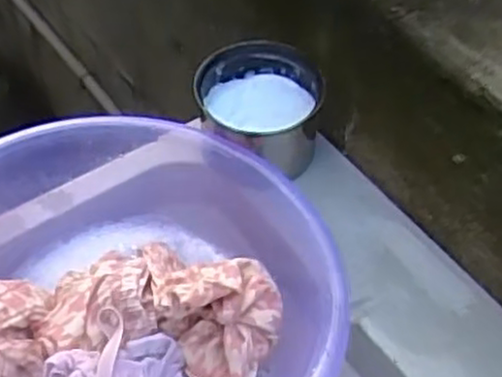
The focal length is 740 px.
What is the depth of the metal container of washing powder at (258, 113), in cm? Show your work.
Edges: (283, 44), (284, 175)
True size ≈ 11.1 cm
Size in the image = √((284 − 283)² + (175 − 44)²) = 131 px
Distance = focal length × true size / size in the image = 740 × 11.1 / 131 = 62.7 cm
